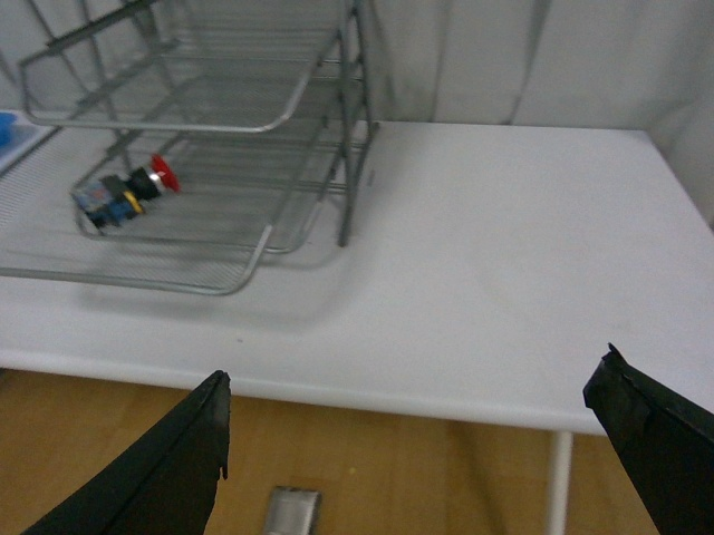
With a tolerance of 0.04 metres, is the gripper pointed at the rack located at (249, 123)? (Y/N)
N

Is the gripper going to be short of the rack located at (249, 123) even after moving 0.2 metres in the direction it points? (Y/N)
Y

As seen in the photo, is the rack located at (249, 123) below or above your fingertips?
above

